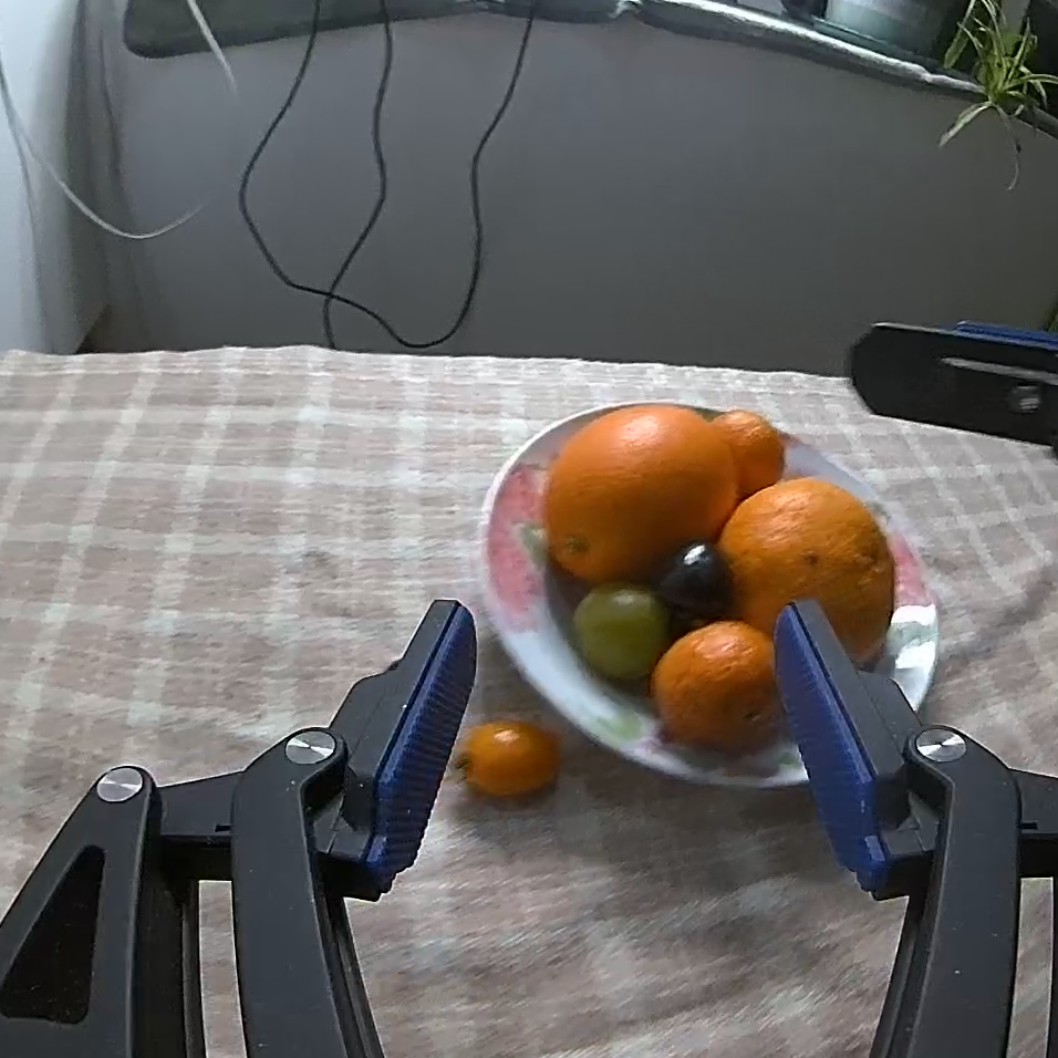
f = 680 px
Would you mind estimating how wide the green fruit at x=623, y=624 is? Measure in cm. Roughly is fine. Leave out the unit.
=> 3
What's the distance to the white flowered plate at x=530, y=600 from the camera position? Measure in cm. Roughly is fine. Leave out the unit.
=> 23
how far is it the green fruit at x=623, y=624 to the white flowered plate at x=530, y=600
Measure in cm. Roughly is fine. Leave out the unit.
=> 4
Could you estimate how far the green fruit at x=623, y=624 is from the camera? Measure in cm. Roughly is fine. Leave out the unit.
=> 21
